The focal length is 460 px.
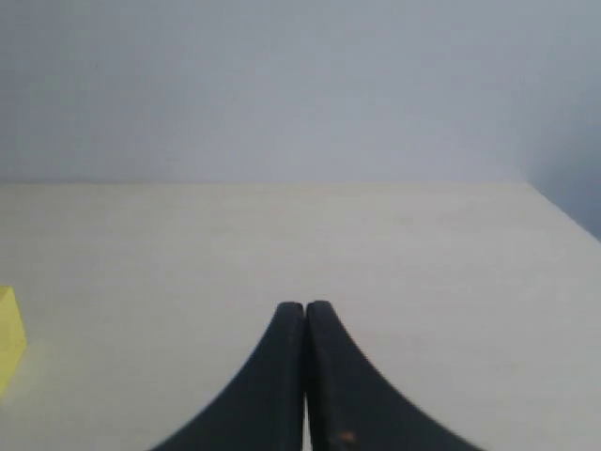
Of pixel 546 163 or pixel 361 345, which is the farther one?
pixel 546 163

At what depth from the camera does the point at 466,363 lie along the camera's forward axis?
38.3 cm

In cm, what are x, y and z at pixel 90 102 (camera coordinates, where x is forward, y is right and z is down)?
(62.8, -28.0, -14.1)

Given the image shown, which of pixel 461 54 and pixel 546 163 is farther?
pixel 546 163

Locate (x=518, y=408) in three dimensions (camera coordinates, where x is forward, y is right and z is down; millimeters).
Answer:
(345, 163, 148)

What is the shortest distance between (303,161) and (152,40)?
0.256 m

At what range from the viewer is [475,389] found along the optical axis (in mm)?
360

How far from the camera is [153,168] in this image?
2.215 ft

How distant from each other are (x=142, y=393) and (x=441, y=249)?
0.351 metres

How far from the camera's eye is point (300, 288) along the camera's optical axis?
1.520 feet

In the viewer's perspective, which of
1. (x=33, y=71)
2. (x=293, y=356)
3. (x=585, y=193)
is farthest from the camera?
(x=585, y=193)

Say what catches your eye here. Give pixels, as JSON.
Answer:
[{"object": "yellow cube", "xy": [9, 338]}]

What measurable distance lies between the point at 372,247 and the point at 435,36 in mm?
292

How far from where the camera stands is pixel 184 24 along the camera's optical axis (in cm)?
59.0

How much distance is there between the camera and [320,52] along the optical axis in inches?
23.99

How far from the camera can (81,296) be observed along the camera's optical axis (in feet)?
1.464

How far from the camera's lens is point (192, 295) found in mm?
451

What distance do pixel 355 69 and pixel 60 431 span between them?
0.512 meters
